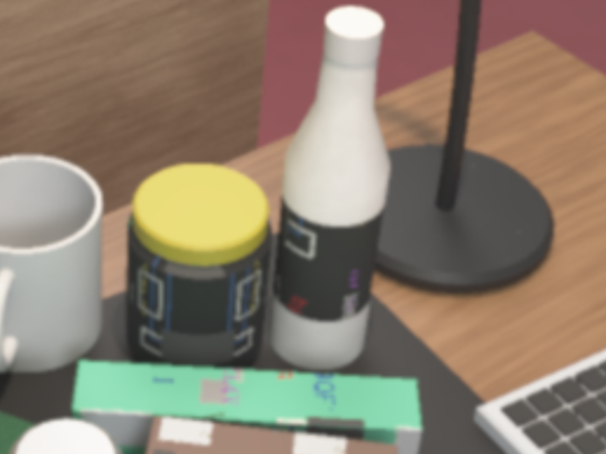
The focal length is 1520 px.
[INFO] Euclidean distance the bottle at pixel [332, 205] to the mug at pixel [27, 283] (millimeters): 182
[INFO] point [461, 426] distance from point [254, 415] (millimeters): 140
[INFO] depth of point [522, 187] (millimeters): 1068
